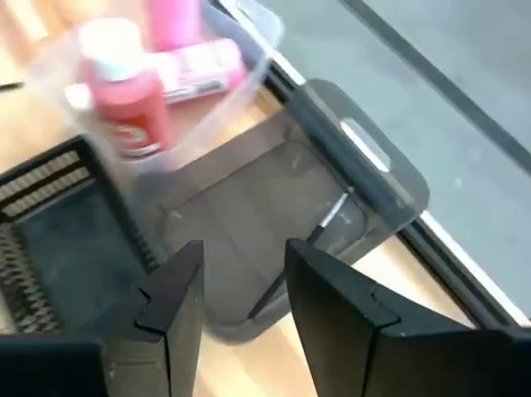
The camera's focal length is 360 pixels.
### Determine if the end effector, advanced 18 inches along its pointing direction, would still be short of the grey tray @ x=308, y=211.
No.

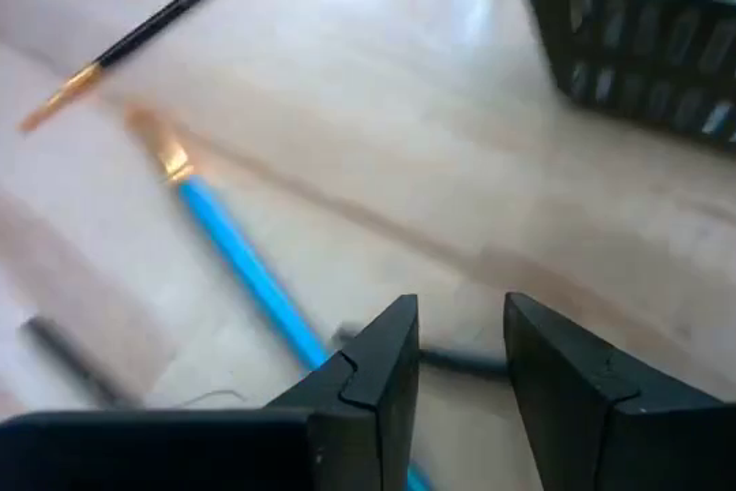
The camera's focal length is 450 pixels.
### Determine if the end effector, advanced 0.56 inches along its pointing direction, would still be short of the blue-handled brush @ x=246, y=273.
Yes.

